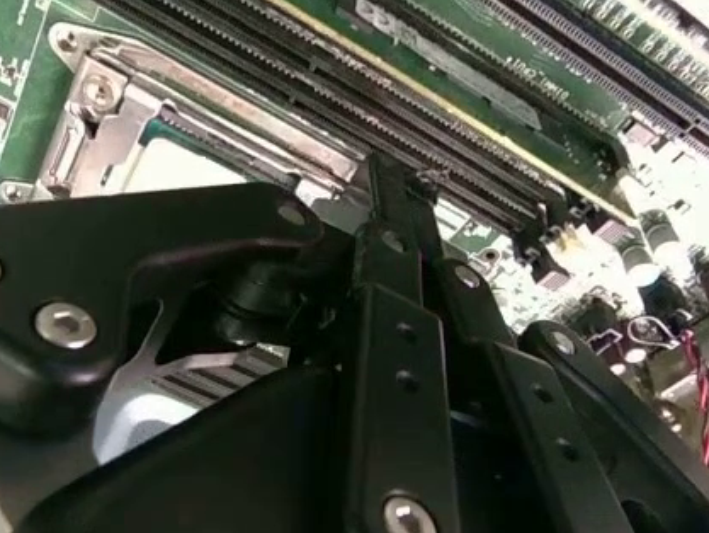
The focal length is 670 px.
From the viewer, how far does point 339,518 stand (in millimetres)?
64

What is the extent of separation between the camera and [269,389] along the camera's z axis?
8.2cm

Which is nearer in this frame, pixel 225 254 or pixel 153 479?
pixel 153 479

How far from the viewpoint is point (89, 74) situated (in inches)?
6.32

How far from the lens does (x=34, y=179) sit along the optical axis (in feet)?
0.621

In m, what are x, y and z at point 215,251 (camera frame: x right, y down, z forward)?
(-0.020, -0.002, 0.095)

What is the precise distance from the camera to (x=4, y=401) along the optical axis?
67 mm

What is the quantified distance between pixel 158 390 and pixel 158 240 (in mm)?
176

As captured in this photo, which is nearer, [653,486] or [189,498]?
[189,498]

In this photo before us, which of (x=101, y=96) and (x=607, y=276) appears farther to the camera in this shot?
(x=607, y=276)

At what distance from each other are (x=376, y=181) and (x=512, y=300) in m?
0.080

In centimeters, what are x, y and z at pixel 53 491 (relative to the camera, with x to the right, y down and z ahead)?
(-3.0, 2.2, 6.6)

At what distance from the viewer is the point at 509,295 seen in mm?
204

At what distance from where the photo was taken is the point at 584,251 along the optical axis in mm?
169

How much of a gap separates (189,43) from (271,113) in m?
0.026

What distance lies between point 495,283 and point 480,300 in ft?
0.271

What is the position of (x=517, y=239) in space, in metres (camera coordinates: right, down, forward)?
(0.044, -0.007, 0.181)

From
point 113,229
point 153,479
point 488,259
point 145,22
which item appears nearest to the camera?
point 153,479

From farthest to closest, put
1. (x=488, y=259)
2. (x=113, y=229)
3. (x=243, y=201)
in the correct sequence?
(x=488, y=259) → (x=243, y=201) → (x=113, y=229)

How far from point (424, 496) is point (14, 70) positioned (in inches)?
6.05

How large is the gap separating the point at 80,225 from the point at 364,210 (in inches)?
2.59

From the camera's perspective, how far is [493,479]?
8.5 cm

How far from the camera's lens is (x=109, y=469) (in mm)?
64
